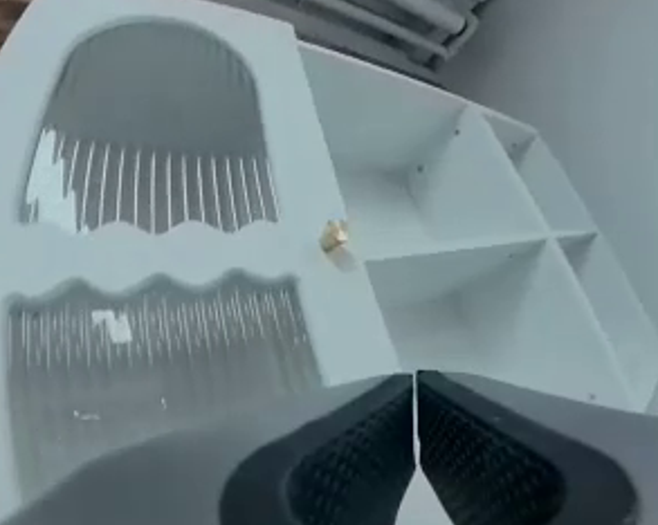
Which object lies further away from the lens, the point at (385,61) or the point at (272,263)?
The point at (385,61).
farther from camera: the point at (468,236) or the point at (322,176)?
The point at (468,236).
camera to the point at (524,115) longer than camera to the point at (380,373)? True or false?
True.
